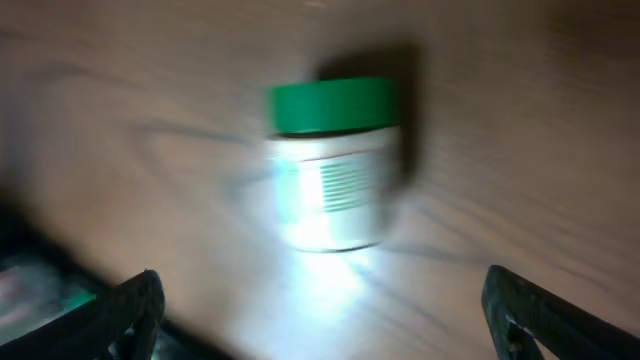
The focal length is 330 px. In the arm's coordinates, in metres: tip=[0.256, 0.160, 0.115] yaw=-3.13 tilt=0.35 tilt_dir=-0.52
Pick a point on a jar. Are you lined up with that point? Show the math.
Jar: at (334, 139)
Spot straight below the gripper: (363, 212)
Offset right in the image ~ -0.015 m
Offset up in the image ~ 0.037 m
Image right, in the arm's axes = (cos(yaw), sin(yaw)) = (cos(-3.13), sin(-3.13)) = (-1.000, -0.012)
Image up, in the arm's axes = (-sin(yaw), cos(yaw)) = (0.012, -1.000)
Move = offset right * image right + offset up * image up = -0.015 * (-1.000, -0.012) + 0.037 * (0.012, -1.000) = (0.015, -0.037) m
New position = tip + move = (0.256, 0.160) + (0.015, -0.037) = (0.271, 0.123) m
Length of the move = sqrt(0.015**2 + (-0.037)**2) = 0.040 m
Lined up (within 0.02 m)? 0.040 >= 0.02, so no
